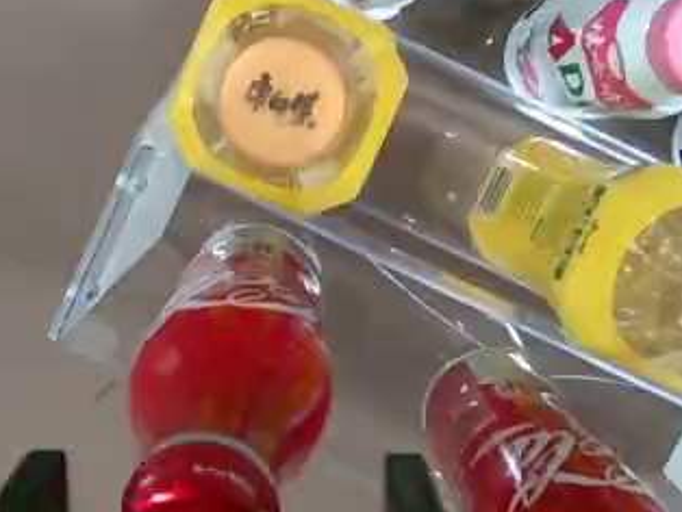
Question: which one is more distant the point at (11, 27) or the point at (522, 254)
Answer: The point at (11, 27)

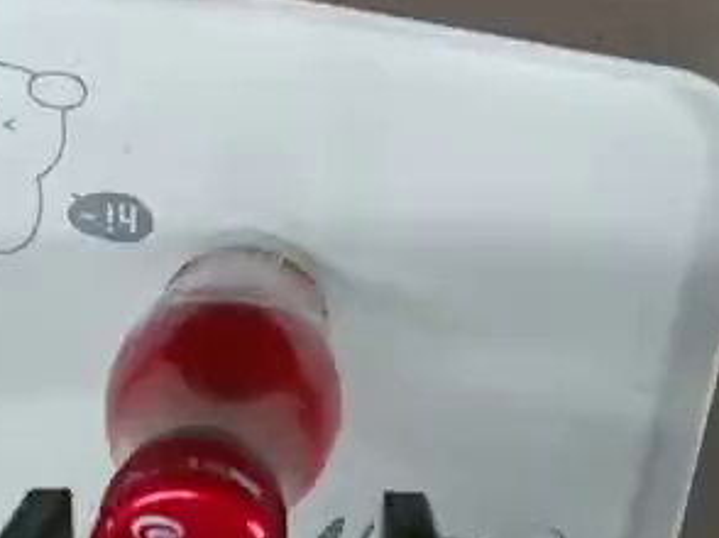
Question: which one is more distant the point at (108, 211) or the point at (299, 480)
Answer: The point at (108, 211)

